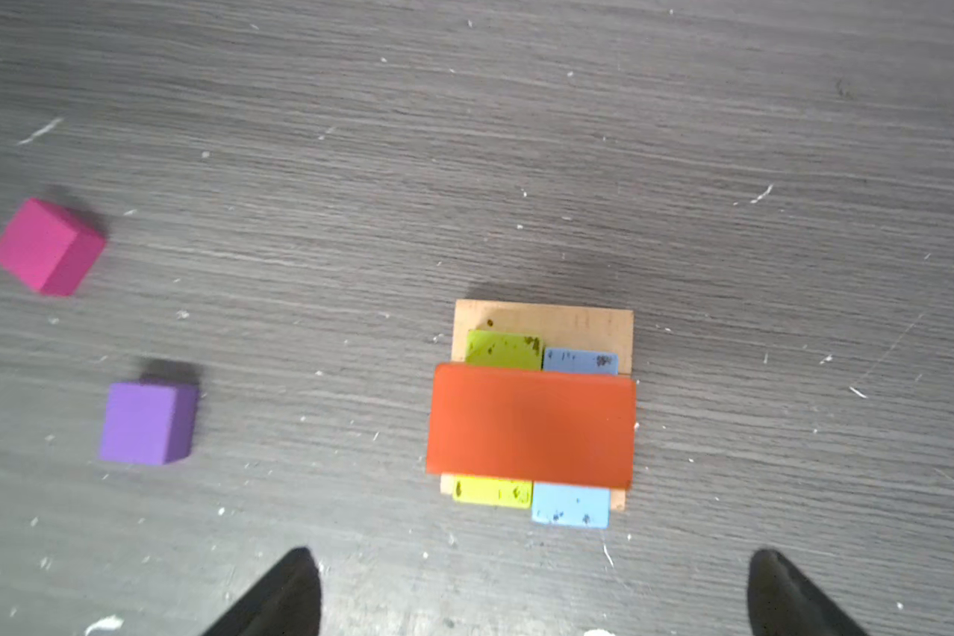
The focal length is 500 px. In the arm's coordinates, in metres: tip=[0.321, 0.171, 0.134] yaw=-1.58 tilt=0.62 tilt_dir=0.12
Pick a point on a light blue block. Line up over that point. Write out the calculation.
Light blue block: pixel (563, 504)
Going straight down, the gripper lands at: (564, 455)
Error right in the image ≈ 0.000 m
Error up in the image ≈ -0.012 m
Image right, in the arm's axes = (cos(yaw), sin(yaw)) = (cos(-1.58), sin(-1.58)) = (-0.009, -1.000)
Image up, in the arm's axes = (-sin(yaw), cos(yaw)) = (1.000, -0.009)
Move = error right × image right + error up × image up = 0.000 × (-0.009, -1.000) + (-0.012) × (1.000, -0.009) = (-0.012, 0.000) m
Goal = tip + move = (0.321, 0.171) + (-0.012, 0.000) = (0.309, 0.171) m
Length of the move = √((-0.012)² + 0.000²) = 0.012 m
Lined up already (within 0.02 m)? 0.012 < 0.02, so yes
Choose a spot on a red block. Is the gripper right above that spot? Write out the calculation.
Red block: pixel (50, 247)
Going straight down, the gripper lands at: (564, 455)
Error right in the image ≈ -0.228 m
Error up in the image ≈ 0.086 m
Image right, in the arm's axes = (cos(yaw), sin(yaw)) = (cos(-1.58), sin(-1.58)) = (-0.009, -1.000)
Image up, in the arm's axes = (-sin(yaw), cos(yaw)) = (1.000, -0.009)
Move = error right × image right + error up × image up = -0.228 × (-0.009, -1.000) + 0.086 × (1.000, -0.009) = (0.088, 0.227) m
Goal = tip + move = (0.321, 0.171) + (0.088, 0.227) = (0.409, 0.398) m
Length of the move = √(0.088² + 0.227²) = 0.243 m
Lined up (within 0.02 m)? 0.243 ≥ 0.02, so no
